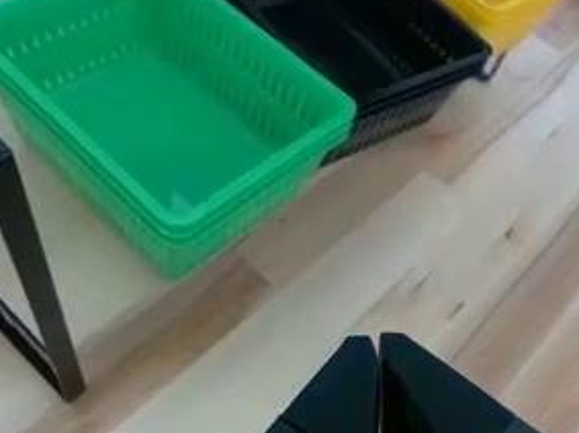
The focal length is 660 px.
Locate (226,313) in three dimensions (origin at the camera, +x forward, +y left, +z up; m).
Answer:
(0.370, 0.035, -0.054)

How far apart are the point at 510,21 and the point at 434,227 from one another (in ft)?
0.45

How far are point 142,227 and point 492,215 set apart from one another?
0.26m

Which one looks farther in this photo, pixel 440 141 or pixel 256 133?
pixel 440 141

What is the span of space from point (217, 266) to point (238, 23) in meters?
0.14

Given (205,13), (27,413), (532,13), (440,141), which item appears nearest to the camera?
(27,413)

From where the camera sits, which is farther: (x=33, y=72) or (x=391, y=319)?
(x=391, y=319)

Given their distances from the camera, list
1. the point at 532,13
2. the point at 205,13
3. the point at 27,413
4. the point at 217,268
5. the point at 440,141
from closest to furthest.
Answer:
the point at 27,413 < the point at 205,13 < the point at 217,268 < the point at 532,13 < the point at 440,141

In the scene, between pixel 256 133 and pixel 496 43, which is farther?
pixel 496 43

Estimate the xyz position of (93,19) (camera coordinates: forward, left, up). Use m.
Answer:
(0.358, 0.103, 0.104)

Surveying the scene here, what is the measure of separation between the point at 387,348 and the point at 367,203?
34.1 cm

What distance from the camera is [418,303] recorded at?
39.5cm

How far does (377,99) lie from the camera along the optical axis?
1.098ft

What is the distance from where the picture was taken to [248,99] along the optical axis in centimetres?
35.9

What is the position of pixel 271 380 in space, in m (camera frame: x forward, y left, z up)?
(0.349, 0.010, -0.088)

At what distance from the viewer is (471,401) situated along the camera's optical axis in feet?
0.26

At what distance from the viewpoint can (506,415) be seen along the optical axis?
0.07 metres

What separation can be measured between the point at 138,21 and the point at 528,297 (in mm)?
287

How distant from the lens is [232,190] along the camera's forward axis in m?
0.27

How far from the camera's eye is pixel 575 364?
1.268 feet

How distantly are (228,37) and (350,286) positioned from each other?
15.8 cm

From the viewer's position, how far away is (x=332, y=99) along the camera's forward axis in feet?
1.04

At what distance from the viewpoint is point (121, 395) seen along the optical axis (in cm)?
33.1
